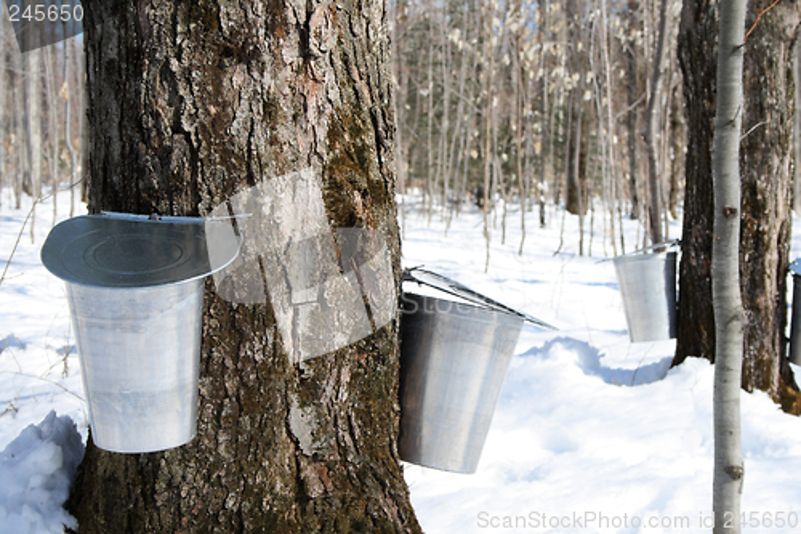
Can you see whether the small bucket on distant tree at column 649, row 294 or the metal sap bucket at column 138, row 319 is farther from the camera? The small bucket on distant tree, by depth.
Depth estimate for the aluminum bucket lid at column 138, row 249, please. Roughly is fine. The depth is 107cm.
